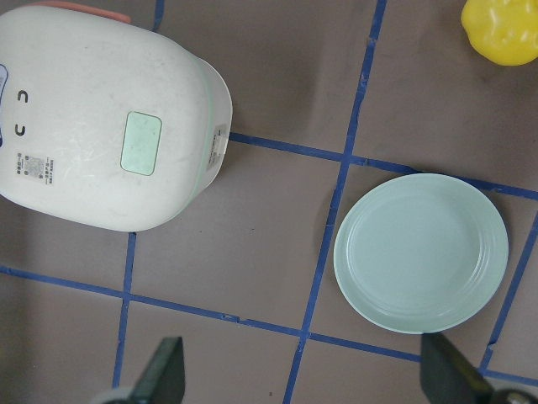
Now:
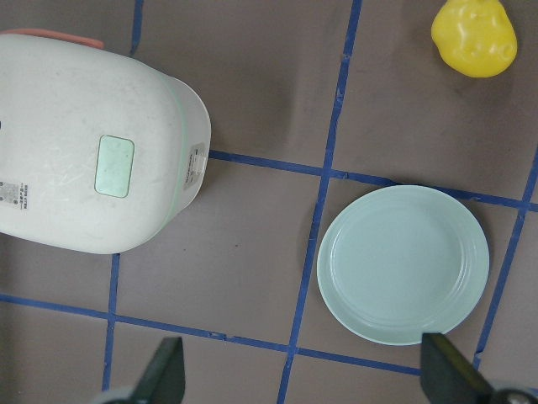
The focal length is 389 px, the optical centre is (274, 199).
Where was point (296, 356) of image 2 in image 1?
[308, 341]
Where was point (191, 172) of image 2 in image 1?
[213, 153]
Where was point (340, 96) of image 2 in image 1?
[364, 81]
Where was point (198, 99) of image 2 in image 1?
[221, 80]
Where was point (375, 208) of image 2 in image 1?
[394, 196]
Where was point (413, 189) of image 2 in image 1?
[434, 178]
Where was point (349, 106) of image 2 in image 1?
[372, 91]
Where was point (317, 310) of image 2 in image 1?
[331, 297]
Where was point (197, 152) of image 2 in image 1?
[219, 133]
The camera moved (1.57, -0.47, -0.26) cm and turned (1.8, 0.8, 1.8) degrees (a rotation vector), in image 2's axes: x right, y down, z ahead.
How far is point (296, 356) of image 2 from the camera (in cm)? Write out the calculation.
Same point in image 1: (308, 341)
Lens distortion: small
Corrected for the turn = (308, 341) rotated by (-1.8, -0.8, -1.8) degrees = (308, 354)
Parallax in x = 308 − 296 = 12 px
Pixels from centre = 308 − 274 = 34 px
Depth = (focal length × move right − pixels from centre × move ahead) / parallax = (389 × 1.57 − 34 × (-0.26)) / 12 = (610.73 − (-8.84)) / 12 = 619.57 / 12 = 51.6 cm
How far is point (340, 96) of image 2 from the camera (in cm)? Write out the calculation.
Same point in image 1: (364, 81)
Lens distortion: small
Corrected for the turn = (364, 81) rotated by (-1.8, -0.8, -1.8) degrees = (354, 92)
Parallax in x = 354 − 340 = 14 px
Pixels from centre = 354 − 274 = 80 px
Depth = (focal length × move right − pixels from centre × move ahead) / parallax = (389 × 1.57 − 80 × (-0.26)) / 14 = (610.73 − (-20.8)) / 14 = 631.53 / 14 = 45.1 cm
